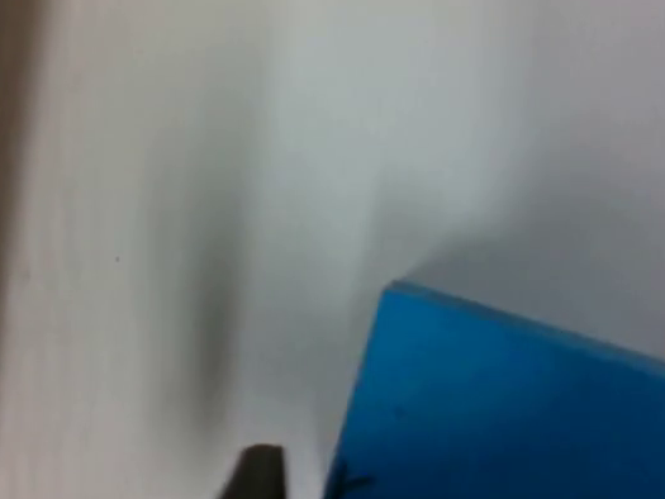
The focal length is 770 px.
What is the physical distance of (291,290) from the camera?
153 millimetres

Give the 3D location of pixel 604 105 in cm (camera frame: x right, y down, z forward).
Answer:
(5.0, -2.6, 14.6)

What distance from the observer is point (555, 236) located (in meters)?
0.146

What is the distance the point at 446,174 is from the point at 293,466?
0.065 metres

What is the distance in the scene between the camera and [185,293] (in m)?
0.156

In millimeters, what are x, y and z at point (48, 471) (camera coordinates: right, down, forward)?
(-59, 47, 159)

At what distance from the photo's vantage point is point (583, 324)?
5.72 inches

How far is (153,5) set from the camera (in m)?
0.158

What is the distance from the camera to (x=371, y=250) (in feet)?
0.495

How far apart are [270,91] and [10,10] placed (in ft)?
0.190

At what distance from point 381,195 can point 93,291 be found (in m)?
0.063

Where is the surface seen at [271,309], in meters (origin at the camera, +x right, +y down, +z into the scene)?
(-0.012, 0.012, 0.153)

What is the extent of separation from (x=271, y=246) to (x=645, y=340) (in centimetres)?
7.2

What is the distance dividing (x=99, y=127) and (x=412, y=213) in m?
0.066

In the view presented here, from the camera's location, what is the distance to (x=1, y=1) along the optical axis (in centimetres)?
16.3

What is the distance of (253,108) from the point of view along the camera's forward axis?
6.10 inches

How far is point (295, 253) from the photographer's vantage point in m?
0.153

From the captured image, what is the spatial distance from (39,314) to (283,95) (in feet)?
0.223
